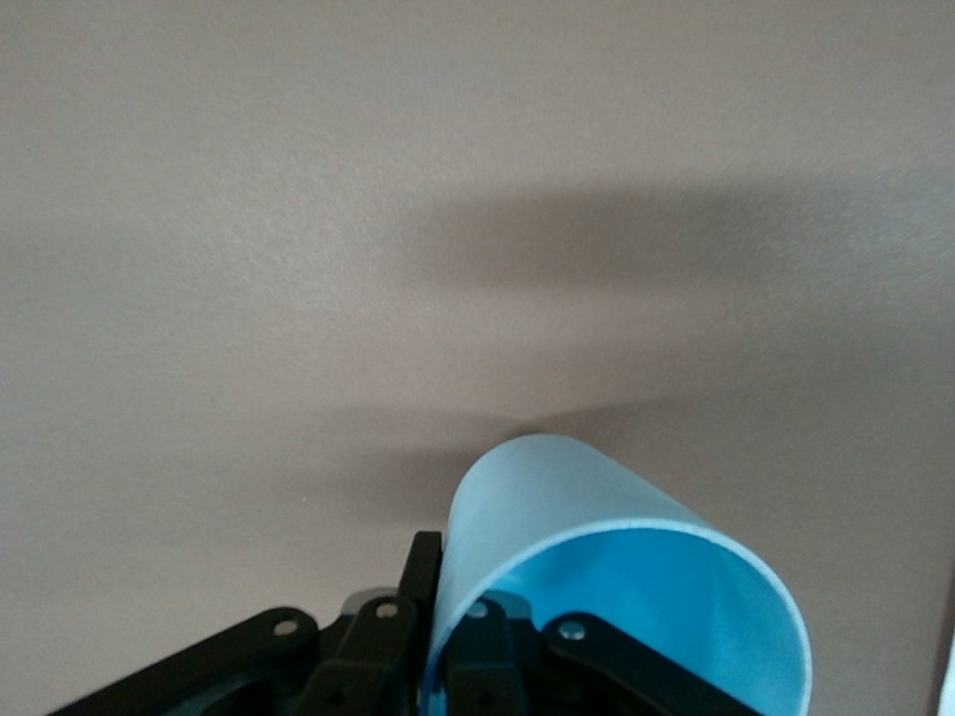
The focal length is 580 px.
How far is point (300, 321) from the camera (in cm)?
20.1
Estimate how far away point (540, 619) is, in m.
0.194
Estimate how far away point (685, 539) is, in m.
0.169
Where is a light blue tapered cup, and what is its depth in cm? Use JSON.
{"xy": [555, 525], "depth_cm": 11.9}
